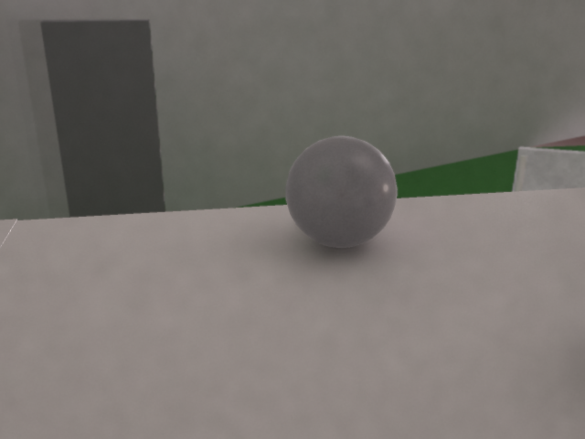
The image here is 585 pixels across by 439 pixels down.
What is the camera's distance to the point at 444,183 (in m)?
4.540

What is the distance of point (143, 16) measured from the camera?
3.378 meters

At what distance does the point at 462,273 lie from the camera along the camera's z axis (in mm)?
225

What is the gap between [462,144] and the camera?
4.964 meters

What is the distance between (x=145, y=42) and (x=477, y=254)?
2.823 metres

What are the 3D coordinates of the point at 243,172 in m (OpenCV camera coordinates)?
(-0.318, -0.306, 4.039)

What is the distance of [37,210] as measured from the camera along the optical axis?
346.1 cm

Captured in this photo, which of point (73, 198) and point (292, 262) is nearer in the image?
point (292, 262)

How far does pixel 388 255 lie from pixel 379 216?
0.020 m

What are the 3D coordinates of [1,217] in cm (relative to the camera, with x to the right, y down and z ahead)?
(-158.2, -1.2, 337.5)

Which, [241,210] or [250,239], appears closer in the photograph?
[250,239]

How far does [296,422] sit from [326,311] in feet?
0.173

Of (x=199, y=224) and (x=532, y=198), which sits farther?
(x=532, y=198)

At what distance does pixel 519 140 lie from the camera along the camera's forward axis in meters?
5.293

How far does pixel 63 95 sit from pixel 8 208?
863 millimetres

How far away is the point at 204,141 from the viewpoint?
3.822 m

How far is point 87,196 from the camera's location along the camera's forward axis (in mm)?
3084
